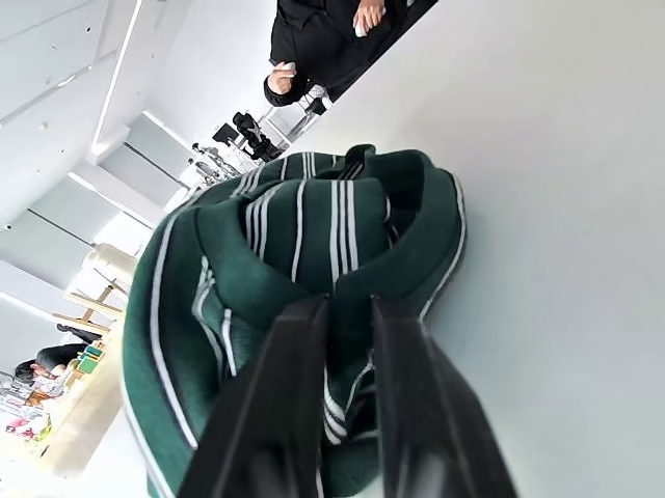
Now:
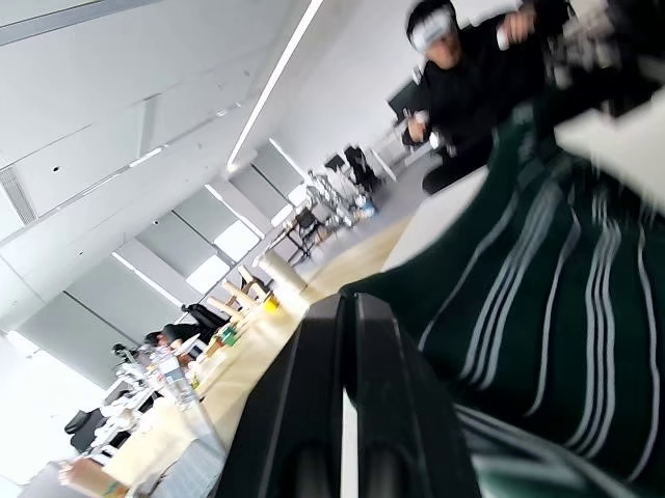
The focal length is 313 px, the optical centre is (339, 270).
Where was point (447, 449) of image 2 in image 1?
on the gripper
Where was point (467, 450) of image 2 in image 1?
on the gripper
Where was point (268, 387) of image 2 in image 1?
on the gripper
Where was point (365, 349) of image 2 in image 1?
on the gripper
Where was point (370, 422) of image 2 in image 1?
on the gripper
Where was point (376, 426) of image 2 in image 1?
on the gripper
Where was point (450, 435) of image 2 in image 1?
on the gripper
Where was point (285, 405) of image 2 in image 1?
on the gripper
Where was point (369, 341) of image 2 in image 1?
on the gripper
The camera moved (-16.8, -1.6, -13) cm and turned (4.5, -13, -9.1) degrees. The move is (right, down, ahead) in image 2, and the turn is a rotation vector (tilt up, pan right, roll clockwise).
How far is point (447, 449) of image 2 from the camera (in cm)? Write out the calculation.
Match in image 1: it moves with the camera, so can't triangulate
Estimated depth ≈ 5.0 cm
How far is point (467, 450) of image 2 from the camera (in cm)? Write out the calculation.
Match in image 1: it moves with the camera, so can't triangulate
Estimated depth ≈ 5.1 cm
